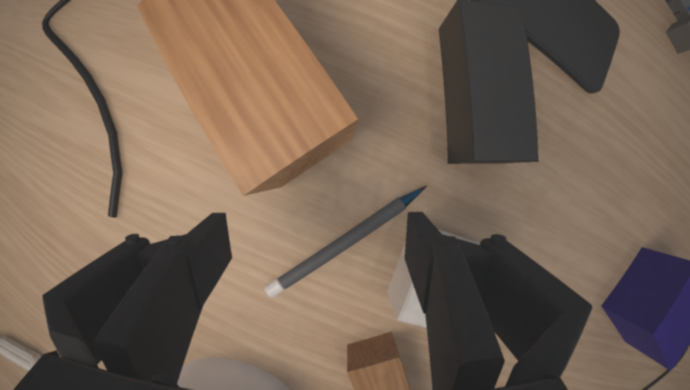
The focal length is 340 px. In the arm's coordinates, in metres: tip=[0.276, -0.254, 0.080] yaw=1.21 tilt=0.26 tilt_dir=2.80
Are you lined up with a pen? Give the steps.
Pen: pixel (342, 244)
Spot straight below the gripper: (327, 212)
Gap right in the picture: about 0.008 m
Gap up in the picture: about -0.016 m
Picture right, in the arm's axes = (cos(yaw), sin(yaw)) = (cos(1.21), sin(1.21)) = (0.353, 0.936)
Picture up, in the arm's axes = (-sin(yaw), cos(yaw)) = (-0.936, 0.353)
Move = gap right * picture right + gap up * picture up = 0.008 * (0.353, 0.936) + (-0.016) * (-0.936, 0.353) = (0.018, 0.002) m
Target = tip + move = (0.276, -0.254) + (0.018, 0.002) = (0.294, -0.252) m
Length of the move = sqrt(0.018^2 + 0.002^2) = 0.018 m
Lined up (within 0.02 m)? 0.018 < 0.02, so yes
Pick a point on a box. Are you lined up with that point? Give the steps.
Box: pixel (487, 85)
Spot straight below the gripper: (327, 212)
Gap right in the picture: about 0.078 m
Gap up in the picture: about 0.063 m
Picture right, in the arm's axes = (cos(yaw), sin(yaw)) = (cos(1.21), sin(1.21)) = (0.353, 0.936)
Picture up, in the arm's axes = (-sin(yaw), cos(yaw)) = (-0.936, 0.353)
Move = gap right * picture right + gap up * picture up = 0.078 * (0.353, 0.936) + 0.063 * (-0.936, 0.353) = (-0.031, 0.095) m
Target = tip + move = (0.276, -0.254) + (-0.031, 0.095) = (0.245, -0.159) m
Length of the move = sqrt((-0.031)^2 + 0.095^2) = 0.100 m
Lined up (within 0.02 m)? 0.100 >= 0.02, so no
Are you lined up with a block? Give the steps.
Block: pixel (251, 87)
Spot straight below the gripper: (327, 212)
Gap right in the picture: about -0.022 m
Gap up in the picture: about 0.054 m
Picture right, in the arm's axes = (cos(yaw), sin(yaw)) = (cos(1.21), sin(1.21)) = (0.353, 0.936)
Picture up, in the arm's axes = (-sin(yaw), cos(yaw)) = (-0.936, 0.353)
Move = gap right * picture right + gap up * picture up = -0.022 * (0.353, 0.936) + 0.054 * (-0.936, 0.353) = (-0.058, -0.002) m
Target = tip + move = (0.276, -0.254) + (-0.058, -0.002) = (0.218, -0.256) m
Length of the move = sqrt((-0.058)^2 + (-0.002)^2) = 0.058 m
Lined up (within 0.02 m)? 0.058 >= 0.02, so no
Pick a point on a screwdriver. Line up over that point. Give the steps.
Screwdriver: pixel (18, 353)
Spot straight below the gripper: (327, 212)
Gap right in the picture: about -0.289 m
Gap up in the picture: about -0.134 m
Picture right, in the arm's axes = (cos(yaw), sin(yaw)) = (cos(1.21), sin(1.21)) = (0.353, 0.936)
Picture up, in the arm's axes = (-sin(yaw), cos(yaw)) = (-0.936, 0.353)
Move = gap right * picture right + gap up * picture up = -0.289 * (0.353, 0.936) + (-0.134) * (-0.936, 0.353) = (0.023, -0.318) m
Target = tip + move = (0.276, -0.254) + (0.023, -0.318) = (0.299, -0.572) m
Length of the move = sqrt(0.023^2 + (-0.318)^2) = 0.319 m
Already lined up (within 0.02 m)? 0.319 >= 0.02, so no
